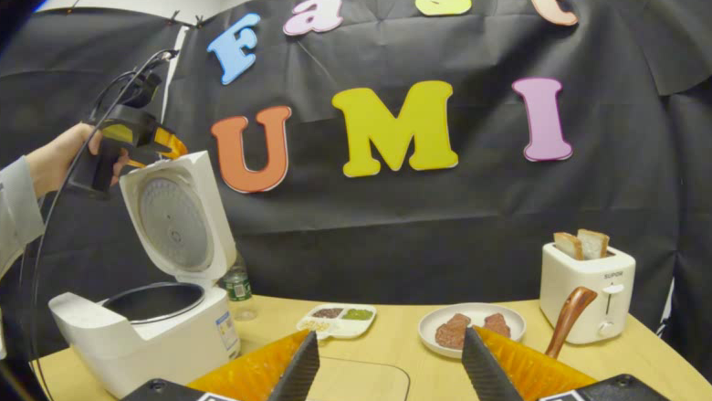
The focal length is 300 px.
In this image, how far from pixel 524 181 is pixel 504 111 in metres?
0.241

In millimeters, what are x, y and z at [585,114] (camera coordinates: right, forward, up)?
(685, 651, 318)

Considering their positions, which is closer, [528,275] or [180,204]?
[180,204]

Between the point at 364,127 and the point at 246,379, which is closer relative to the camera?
the point at 246,379

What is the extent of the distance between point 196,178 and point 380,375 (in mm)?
444

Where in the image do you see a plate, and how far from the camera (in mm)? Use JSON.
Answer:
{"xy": [455, 316], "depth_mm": 546}

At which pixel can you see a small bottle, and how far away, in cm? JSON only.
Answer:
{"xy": [239, 287], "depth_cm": 62.9}

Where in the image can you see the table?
(645, 360)

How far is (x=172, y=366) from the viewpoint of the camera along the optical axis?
27.7 cm

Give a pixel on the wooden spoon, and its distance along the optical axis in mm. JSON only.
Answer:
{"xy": [568, 319], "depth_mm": 216}

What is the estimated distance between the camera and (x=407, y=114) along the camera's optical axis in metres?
0.834

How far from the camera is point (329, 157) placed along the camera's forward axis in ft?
2.948

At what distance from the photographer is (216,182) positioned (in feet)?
3.186

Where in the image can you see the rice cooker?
(148, 332)

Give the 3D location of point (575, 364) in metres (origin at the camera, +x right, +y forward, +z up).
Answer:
(0.323, 0.275, -0.276)

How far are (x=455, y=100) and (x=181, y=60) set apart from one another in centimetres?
120.3

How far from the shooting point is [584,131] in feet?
2.162

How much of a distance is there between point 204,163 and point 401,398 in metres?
0.486

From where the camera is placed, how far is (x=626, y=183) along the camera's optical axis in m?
0.604

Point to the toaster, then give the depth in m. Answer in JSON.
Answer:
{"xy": [586, 278], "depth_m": 0.323}

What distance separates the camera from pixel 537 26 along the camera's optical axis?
672 millimetres

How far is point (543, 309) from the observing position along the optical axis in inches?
19.09

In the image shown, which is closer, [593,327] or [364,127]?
[593,327]
